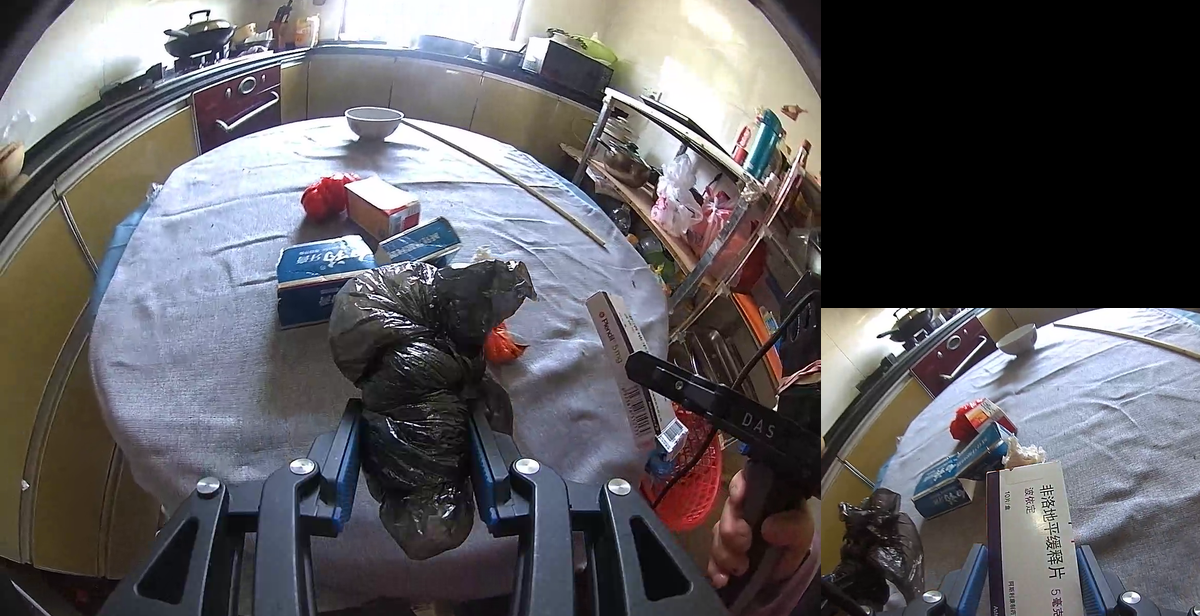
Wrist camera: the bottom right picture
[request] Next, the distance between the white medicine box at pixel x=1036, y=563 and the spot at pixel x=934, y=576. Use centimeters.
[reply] about 21.7 cm
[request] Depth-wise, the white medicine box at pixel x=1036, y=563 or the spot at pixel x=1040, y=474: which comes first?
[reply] the white medicine box at pixel x=1036, y=563
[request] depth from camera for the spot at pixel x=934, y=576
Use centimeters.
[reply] about 27.2 cm
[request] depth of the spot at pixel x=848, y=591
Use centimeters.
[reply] about 14.1 cm
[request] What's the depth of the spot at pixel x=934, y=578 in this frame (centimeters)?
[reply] about 27.0 cm
